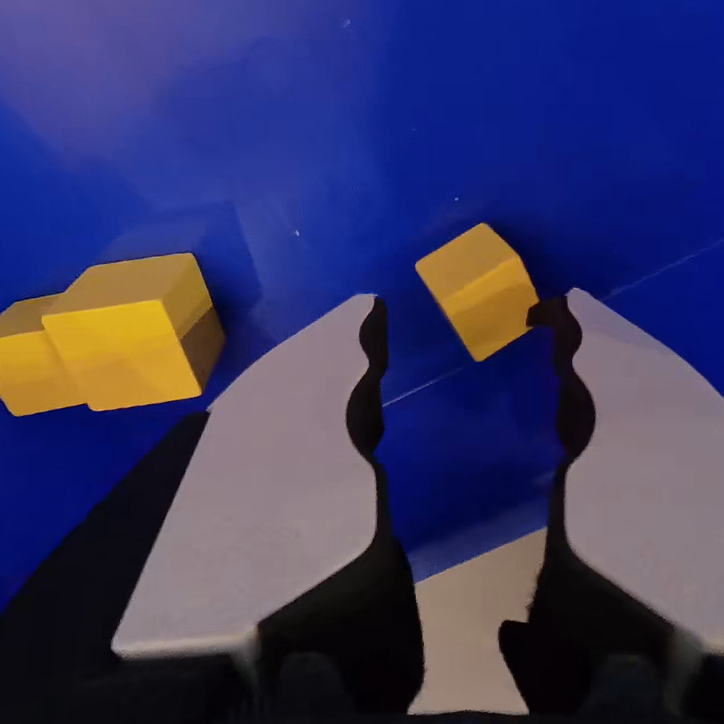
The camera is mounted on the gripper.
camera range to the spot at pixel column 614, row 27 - 11.7 cm.
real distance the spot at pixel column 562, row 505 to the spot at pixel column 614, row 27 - 10.3 cm.
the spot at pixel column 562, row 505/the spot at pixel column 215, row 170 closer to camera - The spot at pixel column 562, row 505.
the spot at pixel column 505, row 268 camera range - 12.4 cm.
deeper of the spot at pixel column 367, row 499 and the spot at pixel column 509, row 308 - The spot at pixel column 509, row 308.
